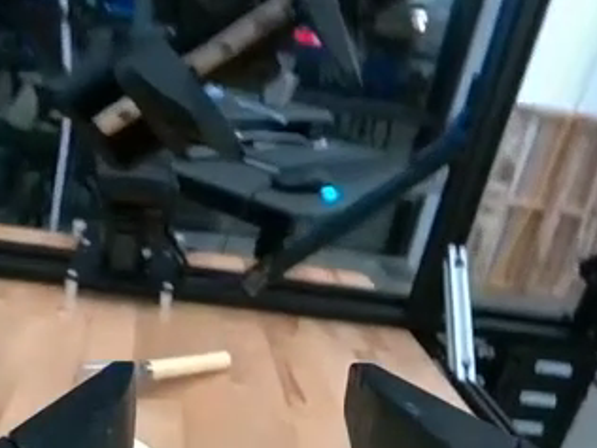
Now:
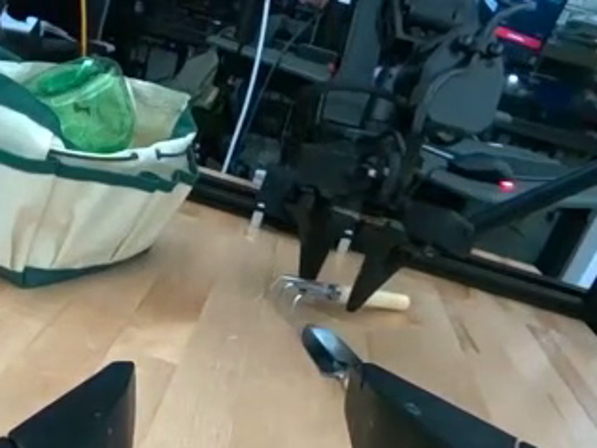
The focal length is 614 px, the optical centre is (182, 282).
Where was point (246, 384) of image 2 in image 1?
out of view
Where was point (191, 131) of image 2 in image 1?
out of view
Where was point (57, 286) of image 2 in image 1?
out of view
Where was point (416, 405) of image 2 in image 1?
on the gripper
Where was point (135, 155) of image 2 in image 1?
out of view
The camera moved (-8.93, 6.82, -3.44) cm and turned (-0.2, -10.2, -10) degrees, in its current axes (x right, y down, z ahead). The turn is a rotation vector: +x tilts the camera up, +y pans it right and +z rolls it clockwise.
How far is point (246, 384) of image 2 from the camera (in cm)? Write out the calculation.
Same point in image 1: out of view, so can't triangulate
Estimated depth ~ 42.4 cm
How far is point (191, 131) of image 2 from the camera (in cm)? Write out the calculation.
Same point in image 1: out of view, so can't triangulate
Estimated depth ~ 52.3 cm
